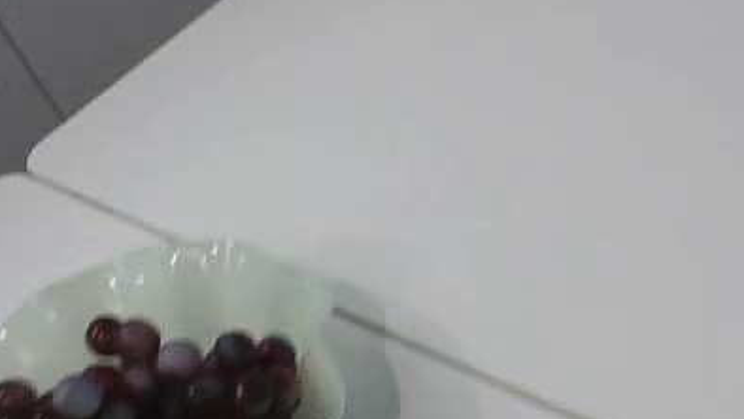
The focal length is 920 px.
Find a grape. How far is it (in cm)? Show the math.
Location: (80, 395)
Edges: (67, 418), (88, 377)
Size in the image = sqrt((88 - 67)^2 + (418 - 377)^2) = 46 px
True size: about 1.7 cm
Distance = focal length * true size / size in the image = 920 * 1.7 / 46 = 34.0 cm
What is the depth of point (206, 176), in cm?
63.8
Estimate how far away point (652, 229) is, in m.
0.47
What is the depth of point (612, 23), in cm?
61.0
